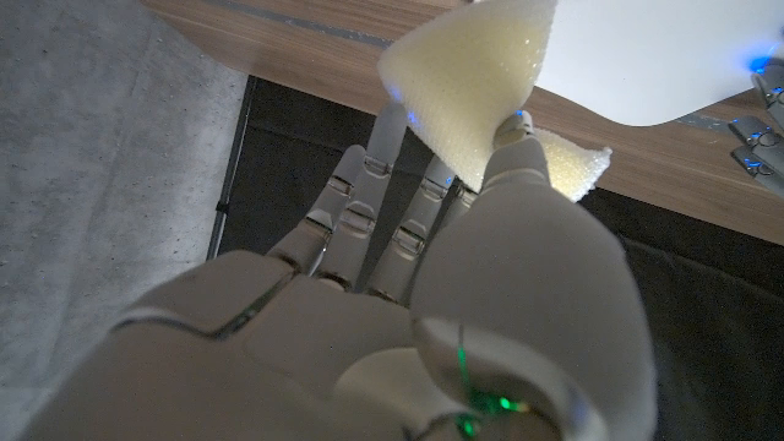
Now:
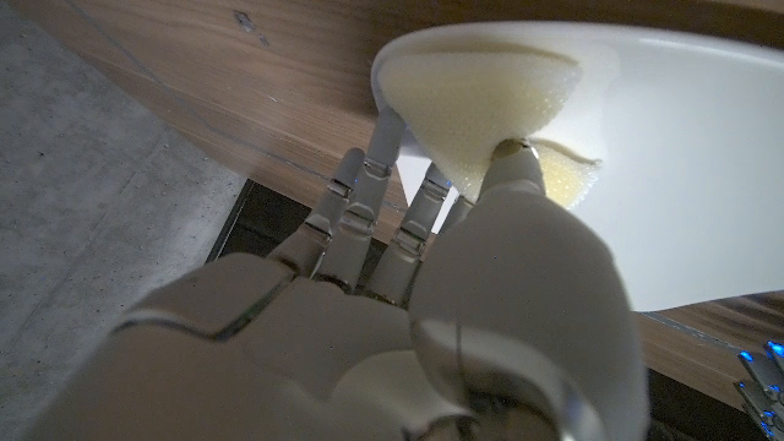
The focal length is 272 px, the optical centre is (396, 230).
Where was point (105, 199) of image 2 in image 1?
[119, 102]
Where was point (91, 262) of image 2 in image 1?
[126, 169]
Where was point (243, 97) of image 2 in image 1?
out of view
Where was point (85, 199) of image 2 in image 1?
[100, 102]
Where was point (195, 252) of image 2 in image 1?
[215, 160]
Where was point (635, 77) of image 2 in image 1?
out of view
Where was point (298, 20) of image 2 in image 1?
out of view
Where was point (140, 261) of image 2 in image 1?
[168, 168]
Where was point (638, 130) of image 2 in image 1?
out of view
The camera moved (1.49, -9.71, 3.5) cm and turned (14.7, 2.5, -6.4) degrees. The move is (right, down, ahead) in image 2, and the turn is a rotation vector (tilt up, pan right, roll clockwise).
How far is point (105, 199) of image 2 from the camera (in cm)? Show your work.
In image 1: (119, 102)
Lens distortion: small, but non-square pixels can throw off triangulation
Estimated depth: about 52.6 cm
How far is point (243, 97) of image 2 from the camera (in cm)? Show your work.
In image 1: out of view, so can't triangulate
Estimated depth: about 18.5 cm
